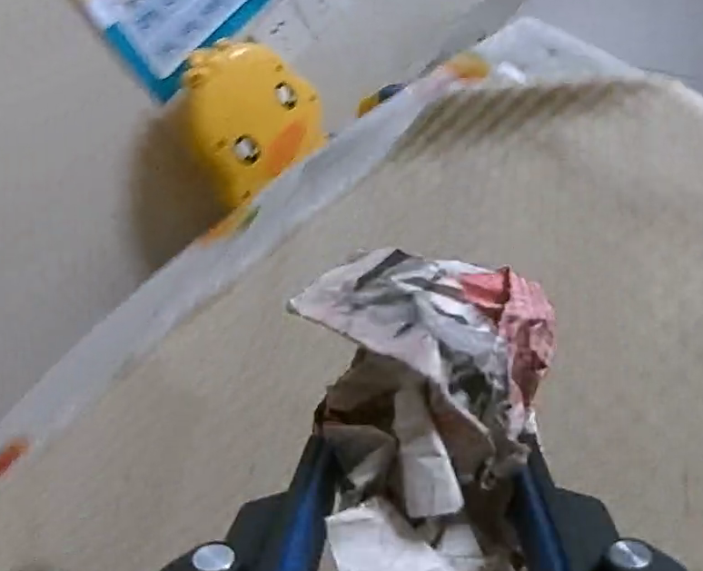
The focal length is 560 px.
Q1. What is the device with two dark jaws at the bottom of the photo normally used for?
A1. It is normally used for grasping and holding objects.

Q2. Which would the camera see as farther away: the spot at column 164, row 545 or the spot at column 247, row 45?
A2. The spot at column 247, row 45.

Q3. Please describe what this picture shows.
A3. A gripper holds a crumpled piece of printed paper above a beige surface, with a yellow object bearing a cartoon face in the background.

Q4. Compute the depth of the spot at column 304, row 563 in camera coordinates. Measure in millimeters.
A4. That's 81 mm.

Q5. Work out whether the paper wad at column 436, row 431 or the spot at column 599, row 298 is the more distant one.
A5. the spot at column 599, row 298

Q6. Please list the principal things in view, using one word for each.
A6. Paper, gripper, fabric, wall

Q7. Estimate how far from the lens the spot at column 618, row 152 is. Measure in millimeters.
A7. The spot at column 618, row 152 sits about 255 mm away.

